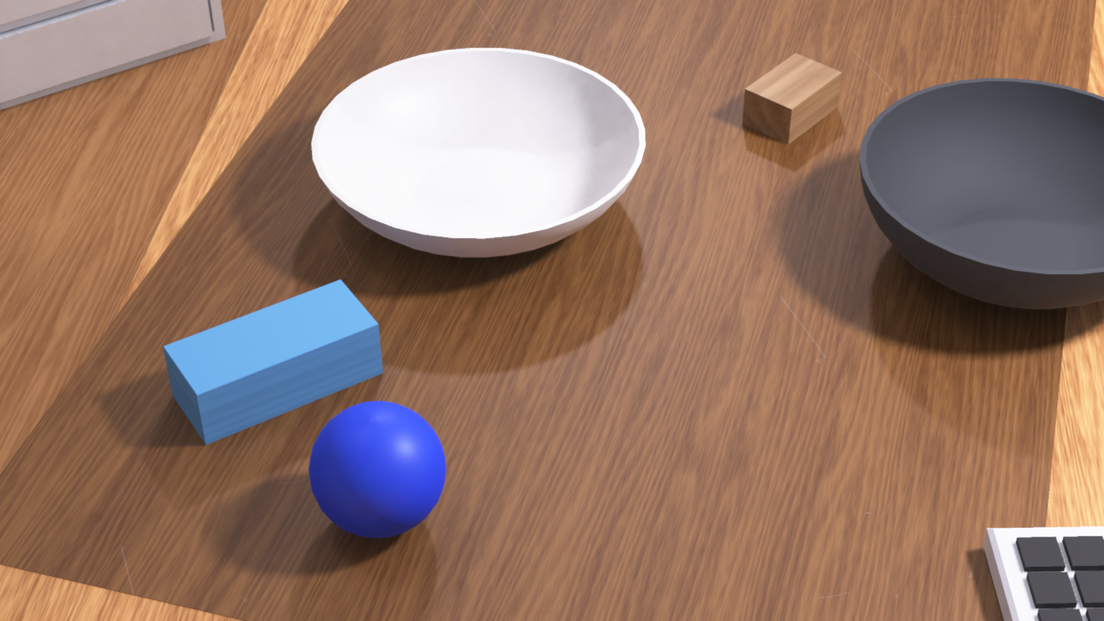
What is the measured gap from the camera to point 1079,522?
2.424 ft

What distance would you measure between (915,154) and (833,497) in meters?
0.232

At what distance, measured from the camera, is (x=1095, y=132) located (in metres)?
0.898

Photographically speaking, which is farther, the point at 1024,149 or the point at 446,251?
the point at 1024,149

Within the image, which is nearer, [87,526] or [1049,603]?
[1049,603]

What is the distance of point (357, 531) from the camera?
712mm

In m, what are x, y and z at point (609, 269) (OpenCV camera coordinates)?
(0.029, -0.020, 0.870)

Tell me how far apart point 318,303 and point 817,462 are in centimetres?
23.8

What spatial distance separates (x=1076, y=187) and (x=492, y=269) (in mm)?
305

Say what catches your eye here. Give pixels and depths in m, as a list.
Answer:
- block (791,98): 0.946 m

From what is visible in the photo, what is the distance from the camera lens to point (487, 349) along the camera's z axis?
82.5cm

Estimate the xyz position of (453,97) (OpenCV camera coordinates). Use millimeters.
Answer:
(-54, -117, 954)

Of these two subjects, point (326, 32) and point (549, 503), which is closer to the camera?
point (549, 503)

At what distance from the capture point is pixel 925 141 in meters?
0.906

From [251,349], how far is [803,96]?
0.346 metres

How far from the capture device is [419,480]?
70.4 cm

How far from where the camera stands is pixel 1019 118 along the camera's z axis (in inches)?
35.93

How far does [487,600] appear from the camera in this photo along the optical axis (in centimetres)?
70.7
